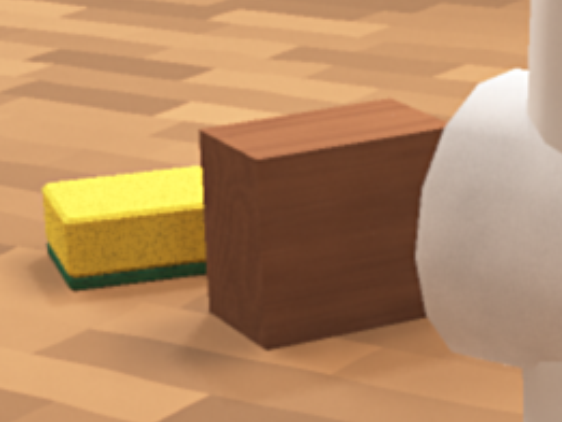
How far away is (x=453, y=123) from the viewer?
62.6 centimetres

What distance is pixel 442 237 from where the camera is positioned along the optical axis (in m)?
0.619

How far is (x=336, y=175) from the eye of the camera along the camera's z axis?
3.008 ft

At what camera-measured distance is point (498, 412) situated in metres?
0.849

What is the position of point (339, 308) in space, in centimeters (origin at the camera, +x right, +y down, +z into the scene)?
(2.3, 3.9, 93.2)

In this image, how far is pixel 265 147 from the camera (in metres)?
0.916

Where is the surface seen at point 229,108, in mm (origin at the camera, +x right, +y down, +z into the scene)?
(-29, -57, 1300)

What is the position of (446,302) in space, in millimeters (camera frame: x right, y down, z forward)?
(45, 25, 625)

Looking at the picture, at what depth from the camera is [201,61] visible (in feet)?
4.642

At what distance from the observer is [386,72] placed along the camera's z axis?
1.367 metres

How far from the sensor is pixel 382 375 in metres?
0.890

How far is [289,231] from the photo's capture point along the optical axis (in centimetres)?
91.4
